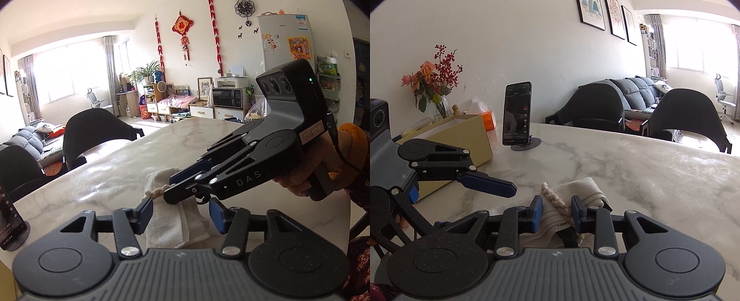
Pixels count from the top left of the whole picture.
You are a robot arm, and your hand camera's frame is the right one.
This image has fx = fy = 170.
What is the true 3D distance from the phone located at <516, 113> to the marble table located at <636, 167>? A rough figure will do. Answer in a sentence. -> From the phone located at <516, 113> to the marble table located at <636, 167> it is 309 mm.
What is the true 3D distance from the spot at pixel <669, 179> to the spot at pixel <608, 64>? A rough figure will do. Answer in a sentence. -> From the spot at pixel <669, 179> to the spot at pixel <608, 64> it is 1948 mm.
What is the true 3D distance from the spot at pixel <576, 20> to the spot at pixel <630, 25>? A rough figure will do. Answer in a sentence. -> From the spot at pixel <576, 20> to the spot at pixel <630, 25> it is 1760 mm.
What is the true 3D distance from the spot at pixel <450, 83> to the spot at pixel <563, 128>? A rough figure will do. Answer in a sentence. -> From the spot at pixel <450, 83> to the spot at pixel <563, 128> it is 546 mm.
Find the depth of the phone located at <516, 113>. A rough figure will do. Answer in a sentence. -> The phone located at <516, 113> is at a depth of 423 mm.
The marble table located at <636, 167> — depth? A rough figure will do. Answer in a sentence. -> In camera coordinates, the marble table located at <636, 167> has a depth of 304 mm.
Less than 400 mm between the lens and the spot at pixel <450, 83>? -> no
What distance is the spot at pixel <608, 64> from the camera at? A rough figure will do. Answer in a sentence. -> Looking through the camera, the spot at pixel <608, 64> is about 1758 mm away.
